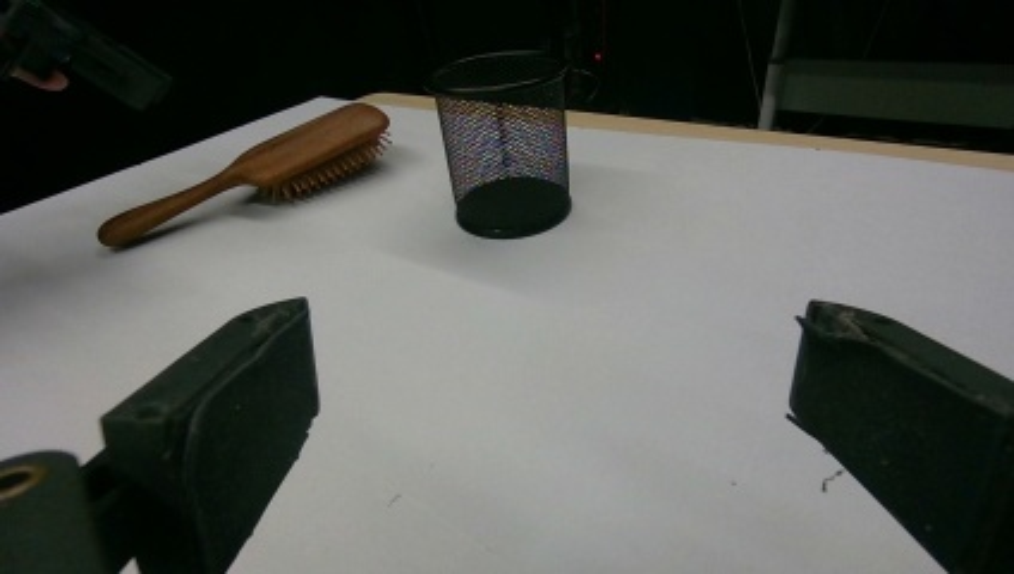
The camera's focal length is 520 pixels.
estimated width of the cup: 75 mm
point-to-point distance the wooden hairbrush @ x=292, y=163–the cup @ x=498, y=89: 207 mm
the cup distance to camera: 285 mm
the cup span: 125 mm
